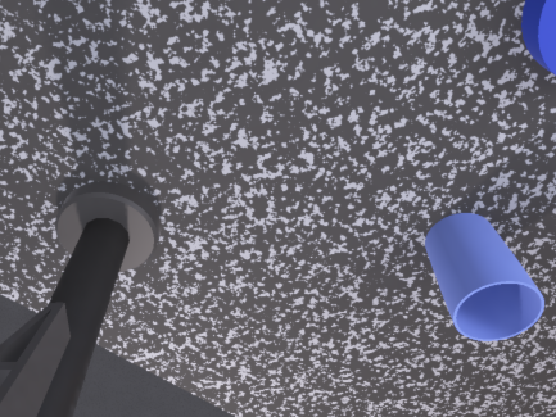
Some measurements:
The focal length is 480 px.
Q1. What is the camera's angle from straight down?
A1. 37°

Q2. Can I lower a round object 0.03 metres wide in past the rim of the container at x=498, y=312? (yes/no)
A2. yes

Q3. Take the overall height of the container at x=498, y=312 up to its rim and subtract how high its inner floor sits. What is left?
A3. 0.08 metres

